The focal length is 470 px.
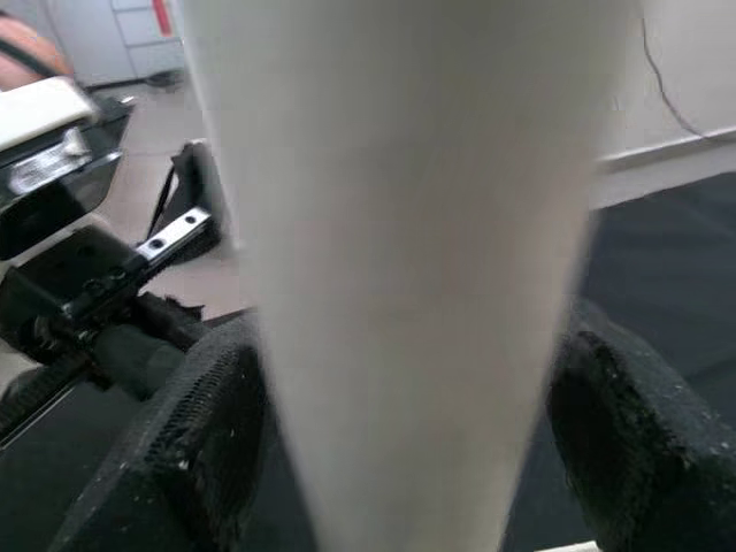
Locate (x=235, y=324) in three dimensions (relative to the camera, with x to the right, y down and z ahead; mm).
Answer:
(-23, 9, 82)

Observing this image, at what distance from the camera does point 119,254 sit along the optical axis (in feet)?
0.556

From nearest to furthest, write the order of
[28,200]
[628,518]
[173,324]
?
1. [628,518]
2. [28,200]
3. [173,324]

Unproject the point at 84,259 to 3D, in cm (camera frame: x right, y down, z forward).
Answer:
(-10.0, -0.4, 16.4)

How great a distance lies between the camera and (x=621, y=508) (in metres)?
0.064

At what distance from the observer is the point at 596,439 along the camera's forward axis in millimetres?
70

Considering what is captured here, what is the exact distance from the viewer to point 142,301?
0.179 m

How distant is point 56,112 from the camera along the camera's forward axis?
133mm

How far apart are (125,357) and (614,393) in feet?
0.500

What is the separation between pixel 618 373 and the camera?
0.066m

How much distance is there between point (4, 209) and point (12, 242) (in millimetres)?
23

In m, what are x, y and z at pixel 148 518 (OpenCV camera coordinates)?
(-0.027, 0.031, 0.058)

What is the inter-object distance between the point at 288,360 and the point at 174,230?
0.145m

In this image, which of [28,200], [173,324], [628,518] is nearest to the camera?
[628,518]

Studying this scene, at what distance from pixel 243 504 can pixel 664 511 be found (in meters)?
0.059

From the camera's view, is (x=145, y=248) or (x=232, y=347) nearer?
(x=232, y=347)

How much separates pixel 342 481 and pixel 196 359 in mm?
30

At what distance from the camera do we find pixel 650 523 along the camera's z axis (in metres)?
0.060

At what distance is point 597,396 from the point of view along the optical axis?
6.9 cm

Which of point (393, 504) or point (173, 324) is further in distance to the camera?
point (173, 324)

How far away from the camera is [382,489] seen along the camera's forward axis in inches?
2.74

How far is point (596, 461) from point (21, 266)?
0.176m

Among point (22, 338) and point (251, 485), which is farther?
point (22, 338)
